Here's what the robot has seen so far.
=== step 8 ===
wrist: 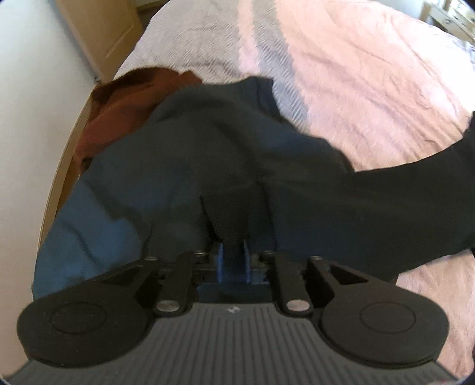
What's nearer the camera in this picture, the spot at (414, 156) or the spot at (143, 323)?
spot at (143, 323)

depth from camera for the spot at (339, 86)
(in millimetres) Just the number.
337

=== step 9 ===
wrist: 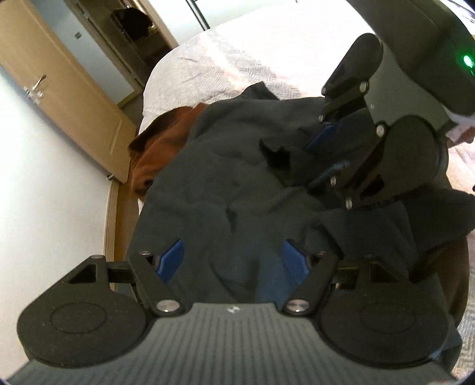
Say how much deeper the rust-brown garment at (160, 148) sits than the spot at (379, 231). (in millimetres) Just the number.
222

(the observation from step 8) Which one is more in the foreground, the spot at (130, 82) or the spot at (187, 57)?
spot at (130, 82)

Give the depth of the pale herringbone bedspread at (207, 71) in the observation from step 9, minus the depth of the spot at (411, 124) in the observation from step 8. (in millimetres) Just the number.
231

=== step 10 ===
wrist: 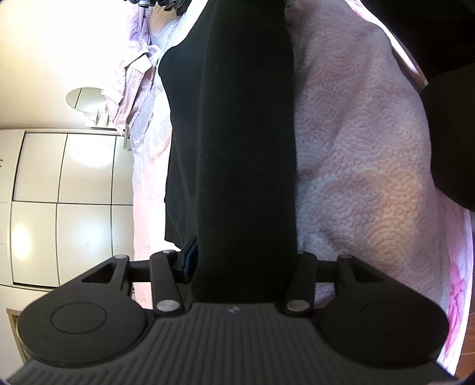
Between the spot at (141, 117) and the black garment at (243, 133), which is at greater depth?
spot at (141, 117)

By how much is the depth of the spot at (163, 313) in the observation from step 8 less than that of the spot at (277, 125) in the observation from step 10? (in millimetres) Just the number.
38

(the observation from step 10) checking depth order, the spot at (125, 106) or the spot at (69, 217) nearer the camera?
spot at (125, 106)

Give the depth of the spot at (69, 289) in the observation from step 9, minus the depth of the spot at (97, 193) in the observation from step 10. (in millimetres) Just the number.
-1670

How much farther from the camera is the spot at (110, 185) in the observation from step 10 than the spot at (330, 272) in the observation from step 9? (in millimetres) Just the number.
1723

